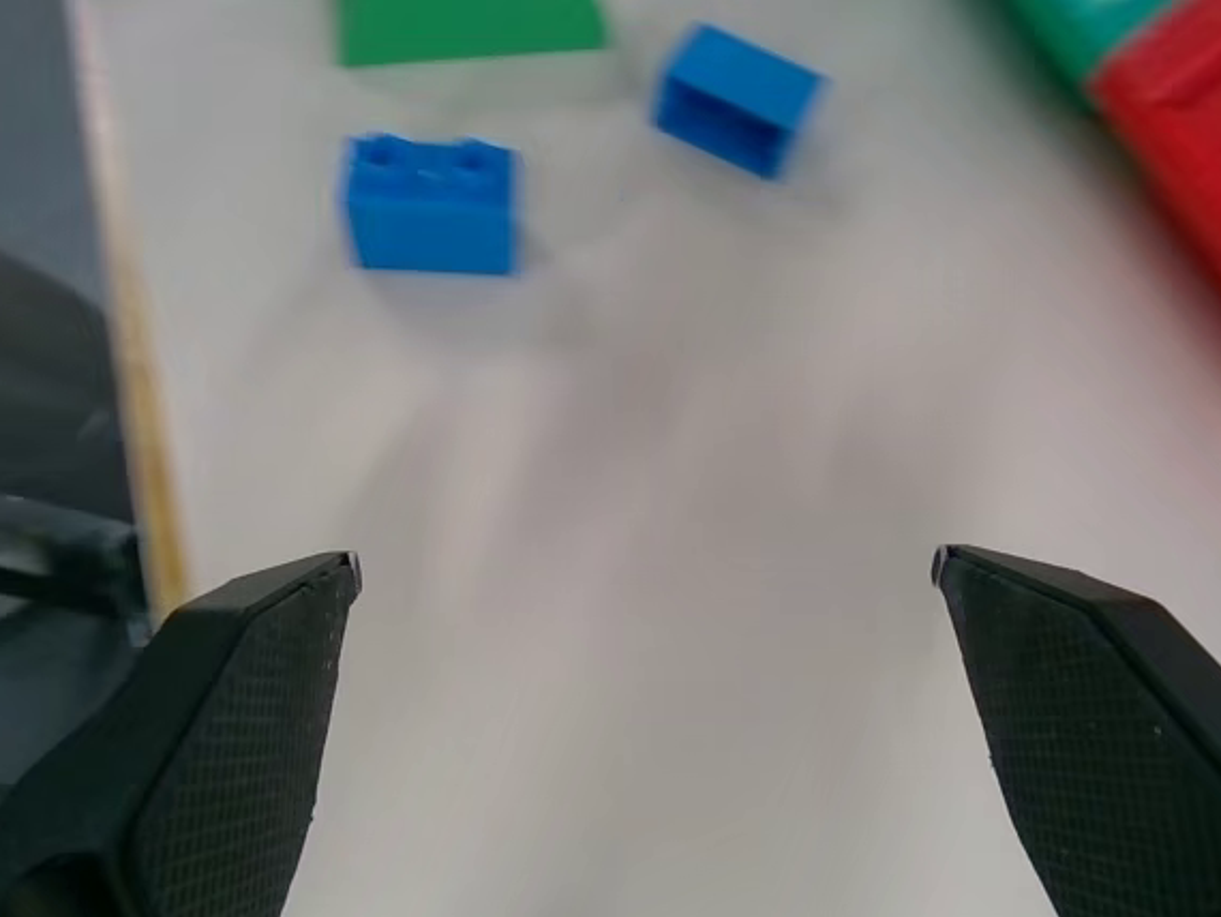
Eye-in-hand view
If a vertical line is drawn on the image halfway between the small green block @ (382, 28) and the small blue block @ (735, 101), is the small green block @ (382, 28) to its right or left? Left
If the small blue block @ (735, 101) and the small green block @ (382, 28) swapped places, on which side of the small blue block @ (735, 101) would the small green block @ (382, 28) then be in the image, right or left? Right
